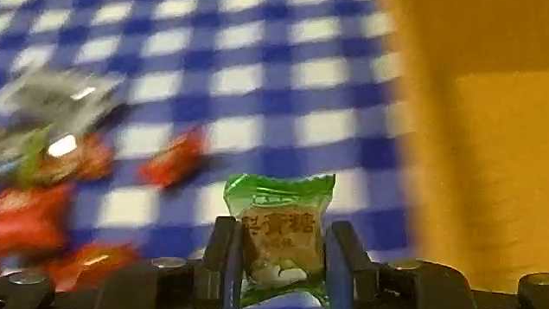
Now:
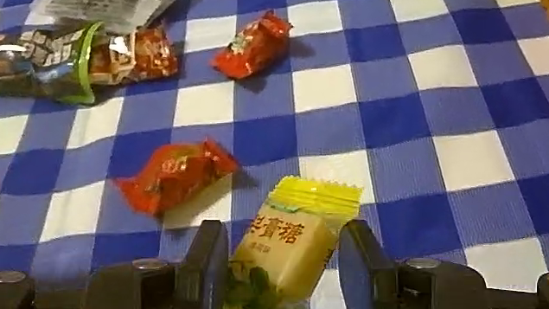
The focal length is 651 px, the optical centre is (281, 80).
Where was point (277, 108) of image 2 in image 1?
[188, 218]
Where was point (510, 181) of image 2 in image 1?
hidden
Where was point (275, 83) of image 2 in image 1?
[188, 194]
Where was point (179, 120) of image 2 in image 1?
[105, 221]
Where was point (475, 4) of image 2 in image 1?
[376, 130]
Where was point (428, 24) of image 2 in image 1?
[330, 148]
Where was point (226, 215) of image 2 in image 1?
hidden
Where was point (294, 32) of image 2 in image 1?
[216, 147]
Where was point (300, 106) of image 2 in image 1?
[206, 216]
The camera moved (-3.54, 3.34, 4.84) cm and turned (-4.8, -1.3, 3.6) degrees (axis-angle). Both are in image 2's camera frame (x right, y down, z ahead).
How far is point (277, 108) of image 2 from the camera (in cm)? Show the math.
In image 1: (188, 218)
Lens distortion: small
Without the rotation = (188, 218) rotated by (4.8, 1.3, -3.6) degrees = (211, 167)
Parallax in x = 211 - 277 = -66 px
Pixels from centre = 211 - 281 = -70 px
Depth = (focal length * move right - pixels from centre * move ahead) / parallax = (651 * (-3.54) - (-70) * 4.84) / (-66) = (-2304.54 - (-338.8)) / (-66) = -1965.74 / (-66) = 29.8 cm
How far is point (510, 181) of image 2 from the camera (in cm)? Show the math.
In image 1: hidden, so can't triangulate
Estimated depth: about 23.5 cm
